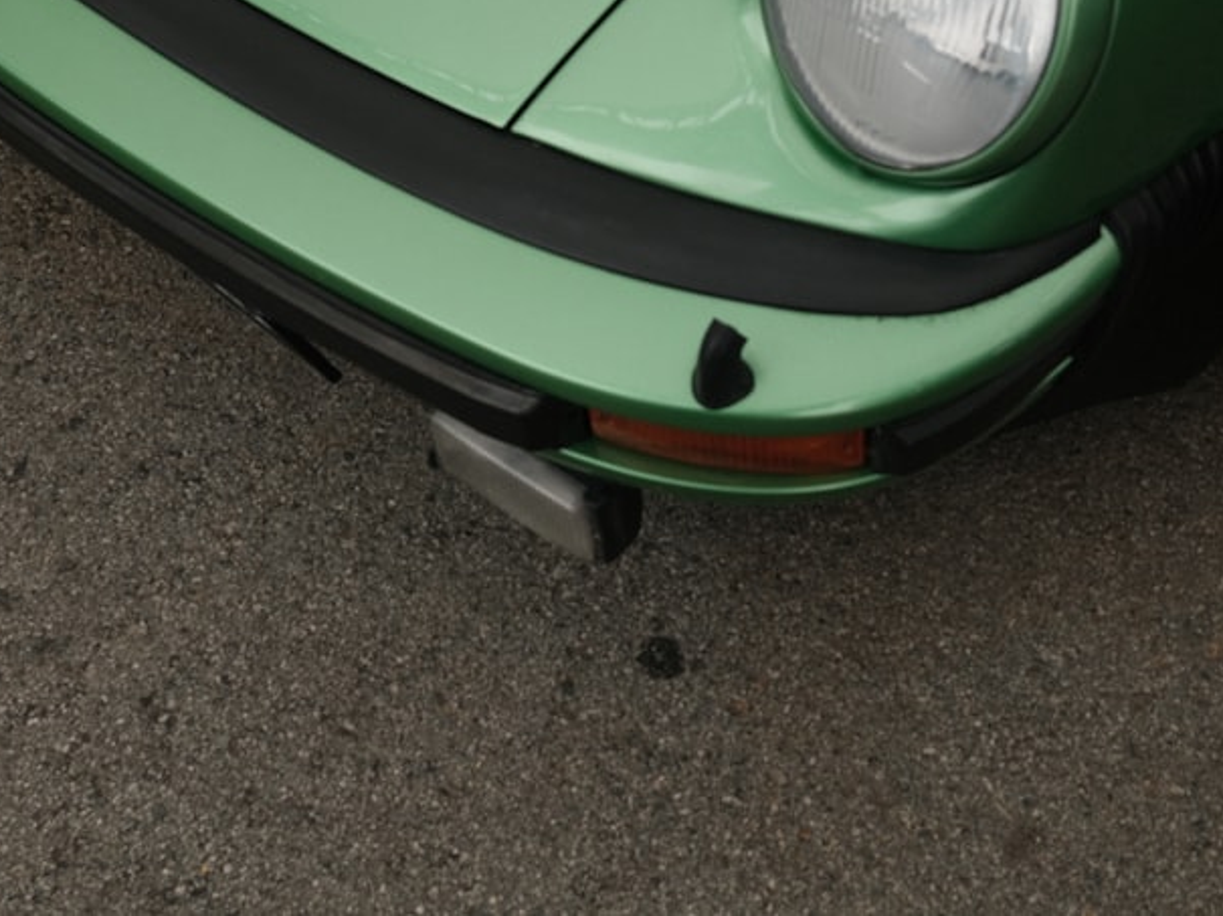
The depth of pixel [892, 678] exceeds that of pixel [526, 221] by 0.33 m.
The amber turn signal lens at [736, 447] lies at roughly 1.59 m from the camera.
As for pixel [1050, 253] and pixel [83, 425], the farther away is pixel [83, 425].
Measured point to point, the amber turn signal lens at [736, 447] and pixel [526, 221] are 0.17 m apart.
